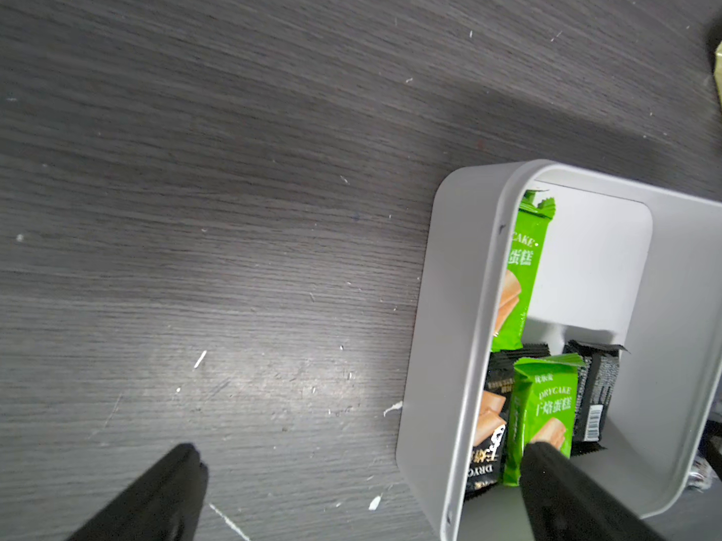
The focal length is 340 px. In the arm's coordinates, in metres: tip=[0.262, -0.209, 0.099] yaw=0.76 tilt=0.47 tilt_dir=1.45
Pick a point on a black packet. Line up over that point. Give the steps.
Black packet: pixel (602, 355)
Where the gripper would land: (289, 351)
Offset right in the picture ≈ 0.201 m
Offset up in the picture ≈ -0.024 m
Picture right, in the arm's axes = (cos(yaw), sin(yaw)) = (cos(0.76), sin(0.76)) = (0.725, 0.689)
Picture up, in the arm's axes = (-sin(yaw), cos(yaw)) = (-0.689, 0.725)
Move = offset right × picture right + offset up × picture up = 0.201 × (0.725, 0.689) + (-0.024) × (-0.689, 0.725) = (0.162, 0.121) m
Target = tip + move = (0.262, -0.209) + (0.162, 0.121) = (0.424, -0.088) m
Length of the move = √(0.162² + 0.121²) = 0.202 m
Lined up to begin with (within 0.02 m)? 0.202 ≥ 0.02, so no
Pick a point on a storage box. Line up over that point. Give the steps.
Storage box: pixel (649, 254)
Where the gripper would land: (289, 351)
Offset right in the picture ≈ 0.262 m
Offset up in the picture ≈ 0.035 m
Picture right, in the arm's axes = (cos(yaw), sin(yaw)) = (cos(0.76), sin(0.76)) = (0.725, 0.689)
Picture up, in the arm's axes = (-sin(yaw), cos(yaw)) = (-0.689, 0.725)
Move = offset right × picture right + offset up × picture up = 0.262 × (0.725, 0.689) + 0.035 × (-0.689, 0.725) = (0.166, 0.206) m
Target = tip + move = (0.262, -0.209) + (0.166, 0.206) = (0.428, -0.003) m
Length of the move = √(0.166² + 0.206²) = 0.265 m
Lined up to begin with (within 0.02 m)? 0.265 ≥ 0.02, so no
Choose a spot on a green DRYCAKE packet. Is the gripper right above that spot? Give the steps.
Green DRYCAKE packet: pixel (544, 387)
Where the gripper would land: (289, 351)
Offset right in the picture ≈ 0.132 m
Offset up in the picture ≈ -0.025 m
Picture right, in the arm's axes = (cos(yaw), sin(yaw)) = (cos(0.76), sin(0.76)) = (0.725, 0.689)
Picture up, in the arm's axes = (-sin(yaw), cos(yaw)) = (-0.689, 0.725)
Move = offset right × picture right + offset up × picture up = 0.132 × (0.725, 0.689) + (-0.025) × (-0.689, 0.725) = (0.113, 0.073) m
Target = tip + move = (0.262, -0.209) + (0.113, 0.073) = (0.375, -0.136) m
Length of the move = √(0.113² + 0.073²) = 0.135 m
Lined up (within 0.02 m)? 0.135 ≥ 0.02, so no
